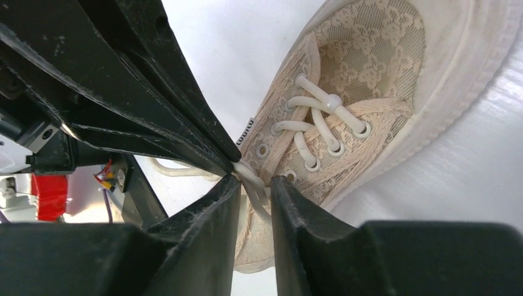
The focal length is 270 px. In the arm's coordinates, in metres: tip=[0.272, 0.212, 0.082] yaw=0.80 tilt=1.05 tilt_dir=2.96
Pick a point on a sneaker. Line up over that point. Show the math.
Sneaker: at (393, 61)
Going straight down, the gripper lands at: (255, 179)
Gap right in the image: about 0.061 m
Gap up in the image: about 0.061 m
Image right, in the arm's axes = (cos(yaw), sin(yaw)) = (cos(0.80), sin(0.80)) = (0.697, 0.717)
Image up, in the arm's axes = (-sin(yaw), cos(yaw)) = (-0.717, 0.697)
Move = gap right * image right + gap up * image up = 0.061 * (0.697, 0.717) + 0.061 * (-0.717, 0.697) = (-0.001, 0.086) m
New position = tip + move = (0.272, 0.212) + (-0.001, 0.086) = (0.271, 0.298) m
Distance to move = sqrt((-0.001)^2 + 0.086^2) = 0.086 m
Lined up to begin with (within 0.02 m)? 0.086 >= 0.02, so no
